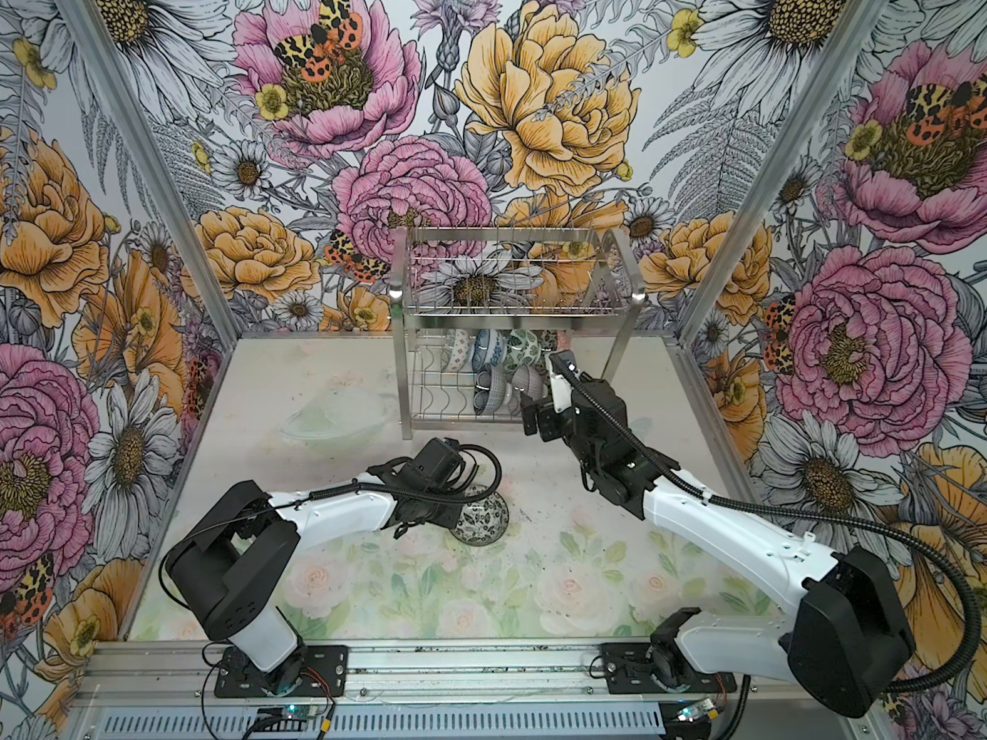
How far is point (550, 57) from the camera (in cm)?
79.9
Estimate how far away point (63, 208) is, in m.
0.703
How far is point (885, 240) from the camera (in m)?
0.725
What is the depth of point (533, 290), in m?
1.174
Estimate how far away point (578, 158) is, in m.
0.929
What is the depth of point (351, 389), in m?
1.128
